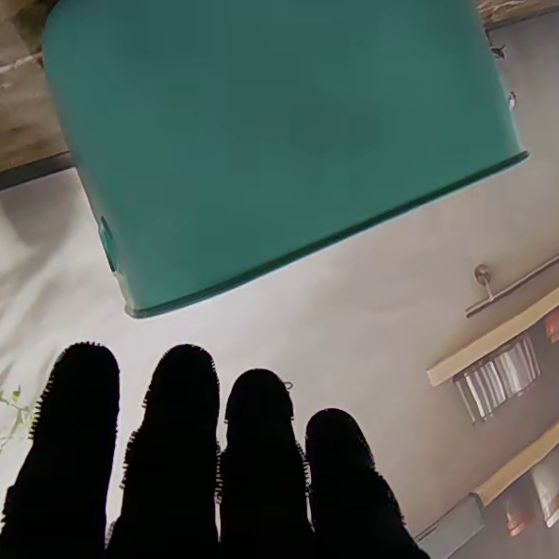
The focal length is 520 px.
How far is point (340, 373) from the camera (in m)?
0.69
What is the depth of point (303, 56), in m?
0.24
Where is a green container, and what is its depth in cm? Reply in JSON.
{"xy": [277, 114], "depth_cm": 23.3}
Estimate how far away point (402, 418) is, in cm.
72.7
